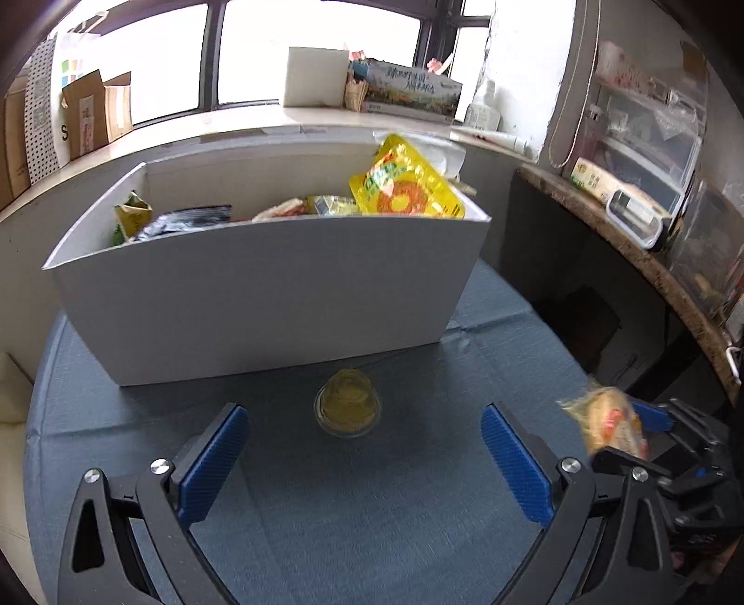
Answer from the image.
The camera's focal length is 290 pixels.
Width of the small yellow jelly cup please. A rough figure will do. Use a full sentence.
The breadth of the small yellow jelly cup is about 0.04 m.

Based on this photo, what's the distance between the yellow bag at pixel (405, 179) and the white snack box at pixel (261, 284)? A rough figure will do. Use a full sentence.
The yellow bag and the white snack box are 0.16 m apart.

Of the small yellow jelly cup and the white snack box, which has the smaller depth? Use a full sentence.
Between the small yellow jelly cup and the white snack box, the lens is nearest to the white snack box.

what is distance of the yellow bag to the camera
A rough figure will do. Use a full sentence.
As far as I can tell, the yellow bag is 0.23 m from the camera.

